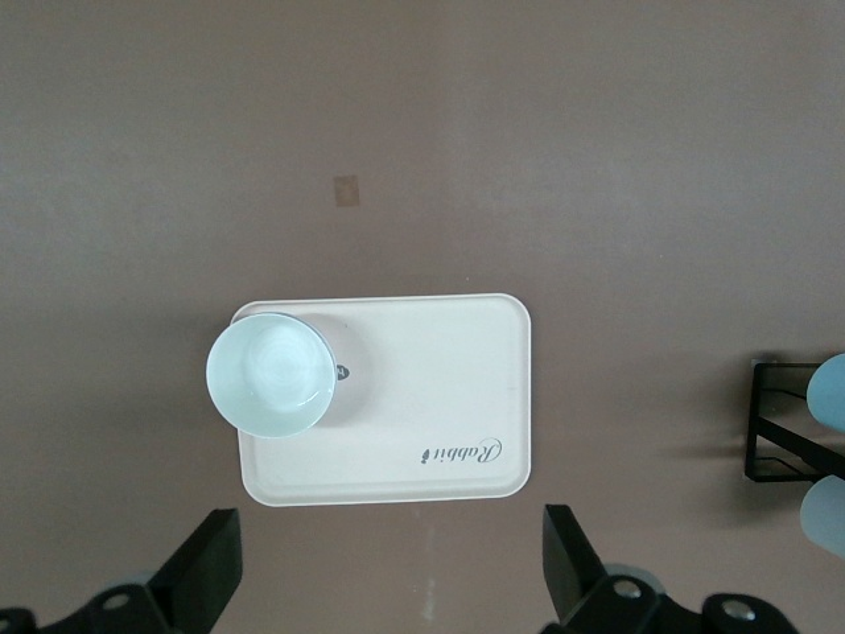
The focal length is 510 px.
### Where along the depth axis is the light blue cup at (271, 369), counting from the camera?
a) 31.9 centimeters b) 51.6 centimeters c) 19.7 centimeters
b)

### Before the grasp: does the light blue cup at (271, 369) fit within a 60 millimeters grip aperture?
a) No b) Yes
a)

